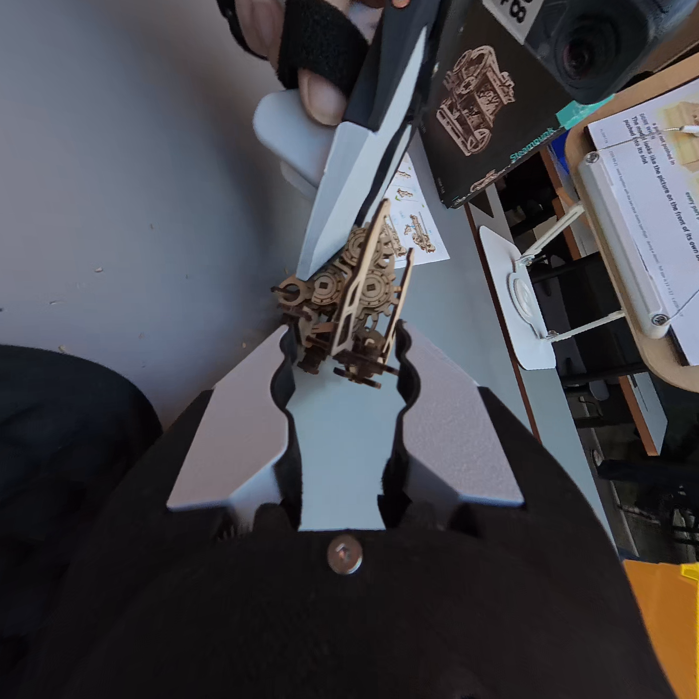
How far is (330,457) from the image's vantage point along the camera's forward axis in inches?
6.80

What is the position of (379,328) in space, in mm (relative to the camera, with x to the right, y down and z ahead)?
(22, -16, 215)

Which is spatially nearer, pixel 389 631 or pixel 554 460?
pixel 389 631

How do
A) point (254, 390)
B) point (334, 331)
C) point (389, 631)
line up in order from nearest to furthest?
1. point (389, 631)
2. point (254, 390)
3. point (334, 331)

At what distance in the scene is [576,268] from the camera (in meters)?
1.146

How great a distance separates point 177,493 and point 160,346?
0.299 feet

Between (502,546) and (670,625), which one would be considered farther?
(670,625)

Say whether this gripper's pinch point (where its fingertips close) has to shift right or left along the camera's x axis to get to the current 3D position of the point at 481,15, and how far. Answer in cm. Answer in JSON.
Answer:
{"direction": "right", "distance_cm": 14.9}

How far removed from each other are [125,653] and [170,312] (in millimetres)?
128

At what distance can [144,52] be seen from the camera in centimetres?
16.8

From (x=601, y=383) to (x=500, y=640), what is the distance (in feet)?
5.113

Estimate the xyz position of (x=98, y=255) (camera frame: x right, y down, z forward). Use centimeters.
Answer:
(-10.9, -4.1, 12.8)

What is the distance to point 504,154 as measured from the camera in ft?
1.051

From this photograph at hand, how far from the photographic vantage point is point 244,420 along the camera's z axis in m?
0.081

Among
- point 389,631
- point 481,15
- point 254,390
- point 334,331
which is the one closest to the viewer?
point 389,631

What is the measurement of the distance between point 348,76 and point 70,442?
161mm

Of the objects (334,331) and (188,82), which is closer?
(334,331)

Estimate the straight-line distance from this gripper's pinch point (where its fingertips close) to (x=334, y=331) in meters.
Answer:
0.028

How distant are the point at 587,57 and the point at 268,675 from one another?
225mm

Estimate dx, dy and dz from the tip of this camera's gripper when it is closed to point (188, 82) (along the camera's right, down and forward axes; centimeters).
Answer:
(-9.8, -15.2, 2.8)

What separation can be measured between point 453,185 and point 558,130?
11.0 centimetres

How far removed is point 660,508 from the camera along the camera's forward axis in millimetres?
3789

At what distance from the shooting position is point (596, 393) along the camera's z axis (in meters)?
1.164

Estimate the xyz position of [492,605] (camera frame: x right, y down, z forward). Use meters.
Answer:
(0.022, 0.039, 0.044)

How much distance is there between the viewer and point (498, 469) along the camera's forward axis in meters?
0.068

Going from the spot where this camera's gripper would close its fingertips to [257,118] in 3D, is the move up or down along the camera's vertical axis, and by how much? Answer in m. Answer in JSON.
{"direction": "up", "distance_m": 0.087}

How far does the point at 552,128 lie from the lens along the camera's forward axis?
288 mm
